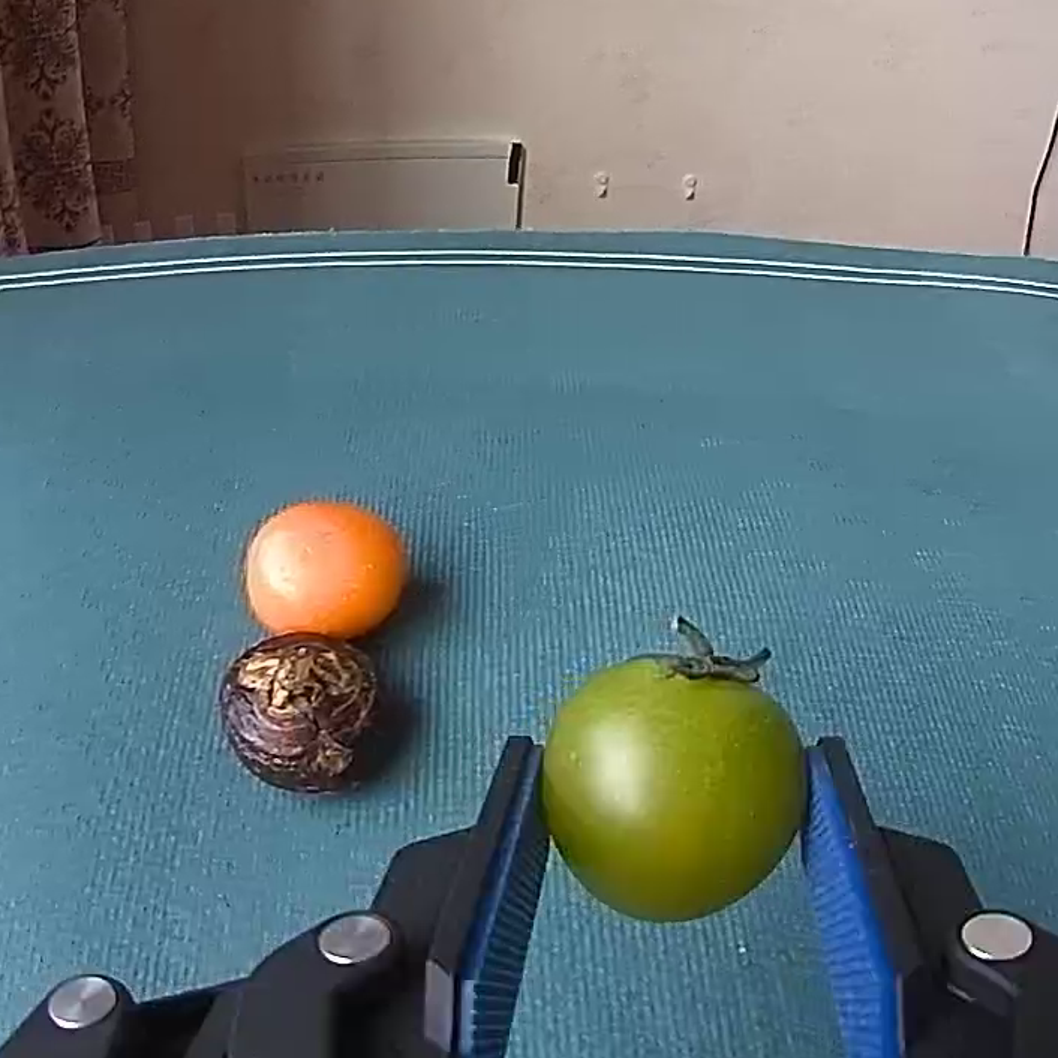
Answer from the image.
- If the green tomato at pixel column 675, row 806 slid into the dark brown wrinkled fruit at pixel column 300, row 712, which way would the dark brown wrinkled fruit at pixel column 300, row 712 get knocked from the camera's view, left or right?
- left
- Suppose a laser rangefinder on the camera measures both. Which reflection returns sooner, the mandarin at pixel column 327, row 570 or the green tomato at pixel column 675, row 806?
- the green tomato
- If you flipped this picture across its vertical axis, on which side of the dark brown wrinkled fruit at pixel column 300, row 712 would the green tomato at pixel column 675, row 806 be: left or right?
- left
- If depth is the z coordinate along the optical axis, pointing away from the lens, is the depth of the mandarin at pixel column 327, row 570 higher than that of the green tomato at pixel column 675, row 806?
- yes
